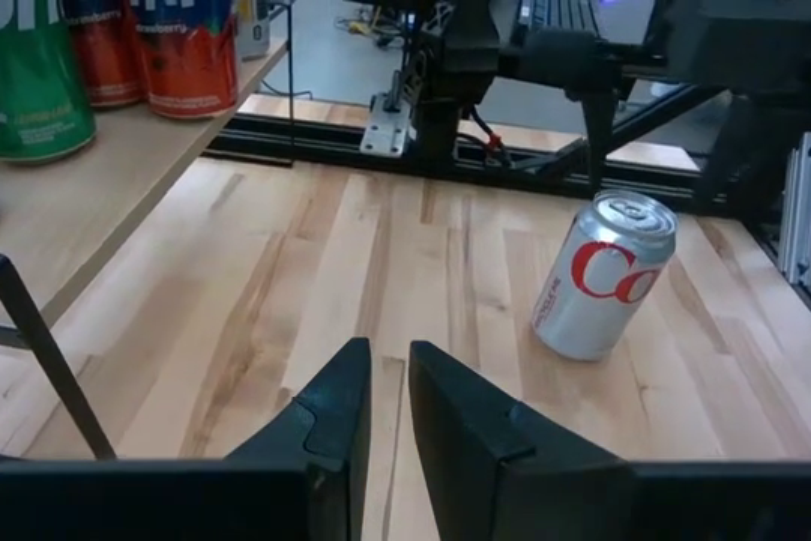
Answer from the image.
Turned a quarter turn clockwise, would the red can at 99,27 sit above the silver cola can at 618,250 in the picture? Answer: yes
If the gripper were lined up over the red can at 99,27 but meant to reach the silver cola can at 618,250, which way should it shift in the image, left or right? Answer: right
